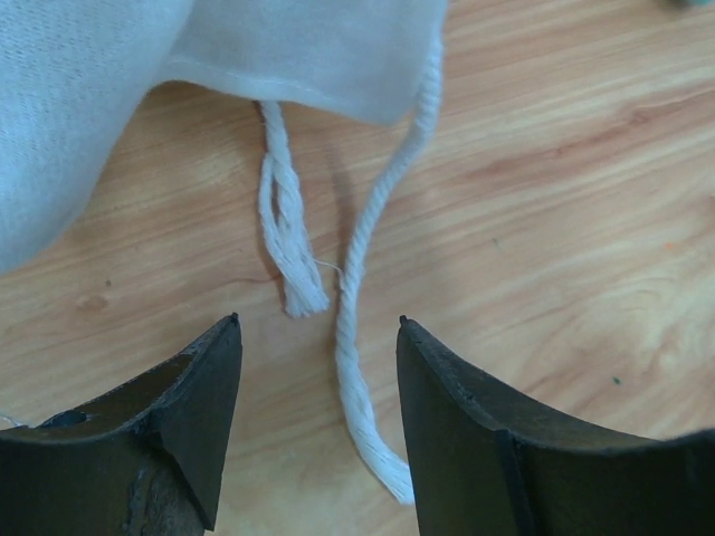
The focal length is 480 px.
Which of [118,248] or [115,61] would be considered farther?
[118,248]

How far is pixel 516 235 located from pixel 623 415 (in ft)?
0.300

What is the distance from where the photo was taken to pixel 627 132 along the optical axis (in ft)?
0.812

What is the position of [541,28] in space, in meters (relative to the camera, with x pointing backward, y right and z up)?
(-0.242, 0.089, 0.117)

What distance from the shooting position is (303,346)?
6.96 inches

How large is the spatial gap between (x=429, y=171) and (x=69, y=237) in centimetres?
14.1

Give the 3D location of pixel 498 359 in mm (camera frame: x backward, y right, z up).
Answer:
(-202, 57, -37)

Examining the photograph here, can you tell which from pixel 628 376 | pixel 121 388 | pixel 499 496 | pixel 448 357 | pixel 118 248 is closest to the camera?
pixel 499 496

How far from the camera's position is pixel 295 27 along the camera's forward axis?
0.367 ft

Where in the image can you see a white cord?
[348, 317]

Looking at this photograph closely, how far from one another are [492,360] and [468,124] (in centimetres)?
10.3

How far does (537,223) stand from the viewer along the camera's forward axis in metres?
0.220

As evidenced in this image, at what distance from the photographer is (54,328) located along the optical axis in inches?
5.95

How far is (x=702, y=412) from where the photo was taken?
230 mm

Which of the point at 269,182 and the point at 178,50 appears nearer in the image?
the point at 178,50

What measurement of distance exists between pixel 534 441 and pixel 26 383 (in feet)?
0.503

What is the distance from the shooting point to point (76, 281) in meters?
0.156

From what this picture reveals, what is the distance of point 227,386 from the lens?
118 millimetres
